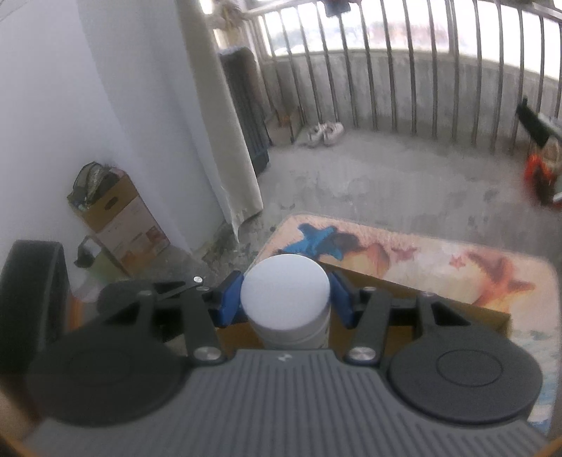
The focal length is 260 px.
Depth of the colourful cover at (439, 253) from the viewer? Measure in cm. Roughly 42.8cm
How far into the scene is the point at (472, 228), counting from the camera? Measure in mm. Roughly 1010mm
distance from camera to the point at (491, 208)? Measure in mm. Roughly 1050mm
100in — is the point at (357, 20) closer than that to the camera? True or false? True
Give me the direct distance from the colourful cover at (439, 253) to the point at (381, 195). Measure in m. Roughly 0.931m
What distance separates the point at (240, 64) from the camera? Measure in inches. Roughly 50.4in
